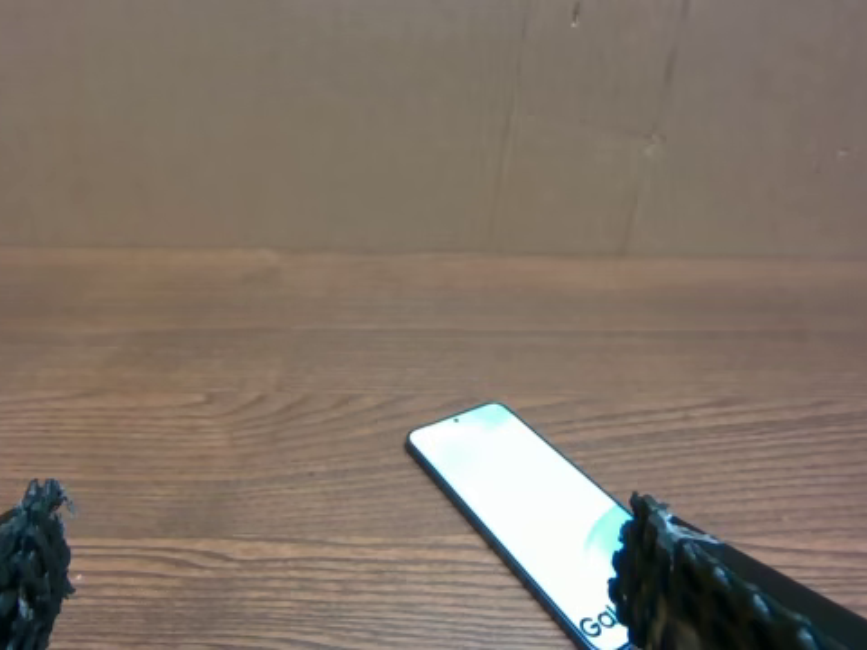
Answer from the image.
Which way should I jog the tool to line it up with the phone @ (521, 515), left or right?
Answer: Right
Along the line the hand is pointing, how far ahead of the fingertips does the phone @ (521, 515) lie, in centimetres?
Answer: About 16.0 cm
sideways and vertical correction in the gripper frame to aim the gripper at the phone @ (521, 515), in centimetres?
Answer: Right 8.9 cm, then down 15.1 cm
